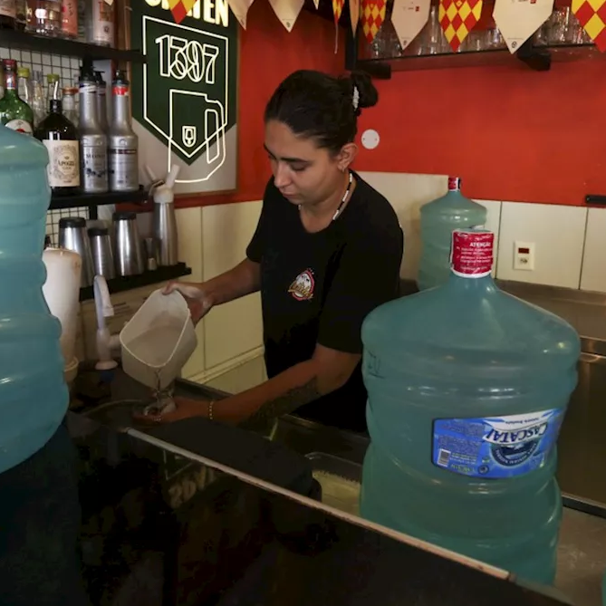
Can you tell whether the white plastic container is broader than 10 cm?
yes
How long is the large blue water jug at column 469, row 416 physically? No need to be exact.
approx. 39 cm
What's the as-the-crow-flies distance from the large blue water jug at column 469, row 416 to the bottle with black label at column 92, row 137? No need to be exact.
approx. 117 cm
